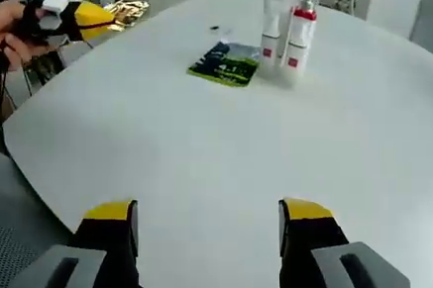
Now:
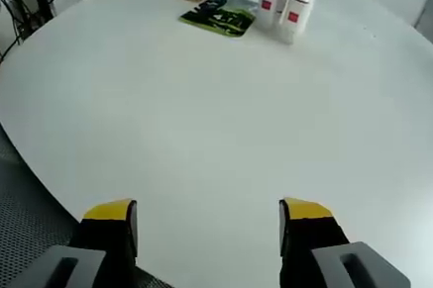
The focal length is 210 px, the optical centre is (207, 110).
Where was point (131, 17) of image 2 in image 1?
[141, 71]
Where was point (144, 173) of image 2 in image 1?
[170, 220]
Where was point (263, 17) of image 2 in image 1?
[265, 64]
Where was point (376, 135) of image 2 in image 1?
[378, 161]
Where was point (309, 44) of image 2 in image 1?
[310, 83]
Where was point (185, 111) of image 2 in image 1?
[202, 162]
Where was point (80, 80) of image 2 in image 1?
[101, 135]
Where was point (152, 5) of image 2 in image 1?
[160, 58]
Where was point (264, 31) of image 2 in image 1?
[267, 77]
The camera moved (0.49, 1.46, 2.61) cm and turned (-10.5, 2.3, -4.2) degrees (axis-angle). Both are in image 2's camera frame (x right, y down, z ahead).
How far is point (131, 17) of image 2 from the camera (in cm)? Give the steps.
Match in image 1: (141, 71)
Lens distortion: too large to triangulate
Depth ≈ 34.1 cm
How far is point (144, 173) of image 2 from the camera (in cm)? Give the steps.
Match in image 1: (170, 220)
Lens distortion: too large to triangulate
Depth ≈ 17.7 cm
